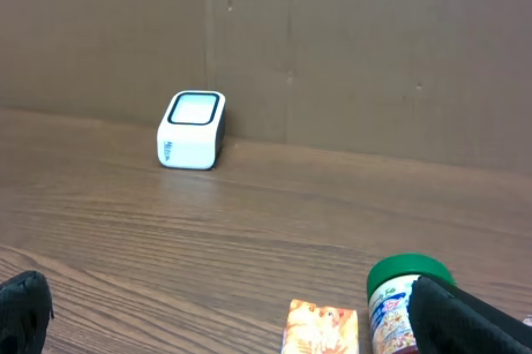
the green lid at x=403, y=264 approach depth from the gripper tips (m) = 0.149
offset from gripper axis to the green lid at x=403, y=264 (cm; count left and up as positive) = -12.7, -12.0
